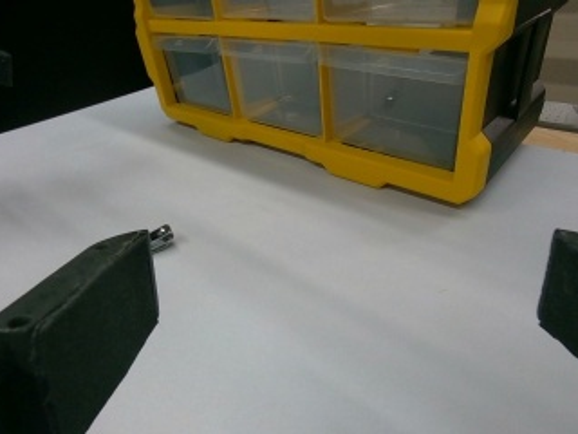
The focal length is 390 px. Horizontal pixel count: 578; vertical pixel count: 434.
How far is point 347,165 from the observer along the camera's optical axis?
32.1cm

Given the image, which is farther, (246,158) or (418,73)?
(246,158)

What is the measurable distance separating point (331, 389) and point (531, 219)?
0.180 metres

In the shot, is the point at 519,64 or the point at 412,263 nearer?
the point at 412,263

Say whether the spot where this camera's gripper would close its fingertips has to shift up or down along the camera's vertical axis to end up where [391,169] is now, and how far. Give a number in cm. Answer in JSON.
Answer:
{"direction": "up", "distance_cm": 4.3}

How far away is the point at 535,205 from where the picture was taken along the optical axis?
0.266 m

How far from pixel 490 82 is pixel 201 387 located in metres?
0.245

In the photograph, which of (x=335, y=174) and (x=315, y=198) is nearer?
(x=315, y=198)

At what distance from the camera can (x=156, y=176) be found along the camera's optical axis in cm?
38.7

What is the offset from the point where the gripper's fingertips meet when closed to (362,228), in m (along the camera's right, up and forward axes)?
(0.036, -0.002, 0.161)

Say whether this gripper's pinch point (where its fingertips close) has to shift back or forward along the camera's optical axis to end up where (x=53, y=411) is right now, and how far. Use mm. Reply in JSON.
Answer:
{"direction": "back", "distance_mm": 49}

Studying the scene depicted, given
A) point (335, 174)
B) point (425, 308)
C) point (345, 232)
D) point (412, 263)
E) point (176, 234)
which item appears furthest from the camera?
point (335, 174)

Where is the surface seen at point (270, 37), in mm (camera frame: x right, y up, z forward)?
(-15, 149, 326)

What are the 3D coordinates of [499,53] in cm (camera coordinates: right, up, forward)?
(13.5, 10.5, 24.2)

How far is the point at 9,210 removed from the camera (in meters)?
0.363

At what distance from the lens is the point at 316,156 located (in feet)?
1.131

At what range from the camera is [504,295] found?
0.204 meters

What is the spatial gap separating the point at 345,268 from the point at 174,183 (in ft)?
0.660

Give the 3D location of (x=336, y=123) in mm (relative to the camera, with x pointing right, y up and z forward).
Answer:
(41, 78, 329)

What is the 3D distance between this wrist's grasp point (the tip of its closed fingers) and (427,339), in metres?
0.108

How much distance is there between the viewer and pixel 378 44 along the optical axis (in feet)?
0.854

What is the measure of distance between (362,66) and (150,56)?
0.295 meters

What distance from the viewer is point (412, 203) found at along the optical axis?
0.289 meters

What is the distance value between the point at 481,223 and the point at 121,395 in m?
0.235

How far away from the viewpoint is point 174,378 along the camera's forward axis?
0.194 meters

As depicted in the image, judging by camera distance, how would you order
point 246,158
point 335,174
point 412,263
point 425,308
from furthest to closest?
point 246,158 > point 335,174 > point 412,263 > point 425,308

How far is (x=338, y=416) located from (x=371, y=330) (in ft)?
0.160
